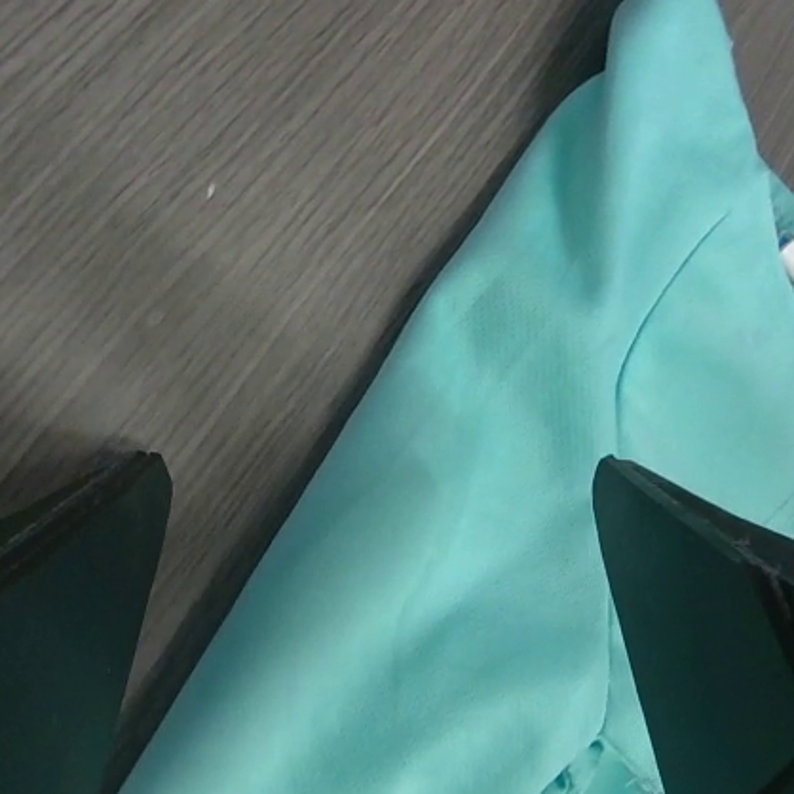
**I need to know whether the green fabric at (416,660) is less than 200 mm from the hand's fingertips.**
Yes

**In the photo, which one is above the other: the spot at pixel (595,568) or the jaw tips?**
The jaw tips

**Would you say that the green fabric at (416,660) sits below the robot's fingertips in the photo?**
Yes

